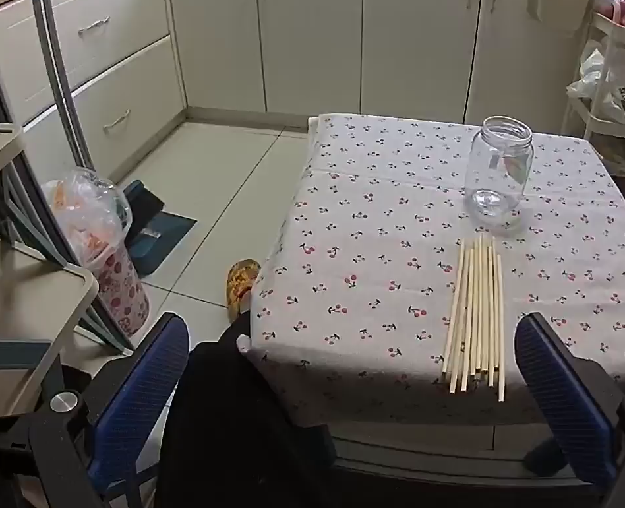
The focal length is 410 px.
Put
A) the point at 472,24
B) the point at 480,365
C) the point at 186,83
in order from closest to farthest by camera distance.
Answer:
the point at 480,365 < the point at 472,24 < the point at 186,83

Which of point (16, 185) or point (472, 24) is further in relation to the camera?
point (472, 24)

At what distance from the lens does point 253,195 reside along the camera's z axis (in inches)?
49.95

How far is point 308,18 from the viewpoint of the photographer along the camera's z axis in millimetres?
1190

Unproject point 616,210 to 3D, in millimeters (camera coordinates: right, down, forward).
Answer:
(462, -53, 492)

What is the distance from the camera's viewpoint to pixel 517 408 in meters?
0.351

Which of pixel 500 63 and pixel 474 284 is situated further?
pixel 500 63

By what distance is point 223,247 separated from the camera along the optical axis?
1.116m

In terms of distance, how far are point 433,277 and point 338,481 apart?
46.2 centimetres

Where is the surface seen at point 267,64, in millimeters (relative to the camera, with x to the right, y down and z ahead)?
(-172, -677, 1355)

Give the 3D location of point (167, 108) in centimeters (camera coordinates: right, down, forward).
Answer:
(-58.9, -55.8, 146.9)

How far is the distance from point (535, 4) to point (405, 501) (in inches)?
50.34

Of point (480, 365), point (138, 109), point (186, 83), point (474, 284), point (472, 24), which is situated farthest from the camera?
point (186, 83)

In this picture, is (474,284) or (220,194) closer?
(474,284)

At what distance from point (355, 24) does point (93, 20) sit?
0.846 metres

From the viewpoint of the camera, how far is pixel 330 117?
2.320ft

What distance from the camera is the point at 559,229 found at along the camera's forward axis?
47.9 cm

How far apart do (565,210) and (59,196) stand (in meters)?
0.910

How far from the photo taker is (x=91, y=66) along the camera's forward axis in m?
1.021

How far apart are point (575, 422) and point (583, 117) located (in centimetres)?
120.2

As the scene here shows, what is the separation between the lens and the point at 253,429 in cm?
35.6

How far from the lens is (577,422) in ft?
0.232

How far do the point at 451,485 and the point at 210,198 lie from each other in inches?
41.13
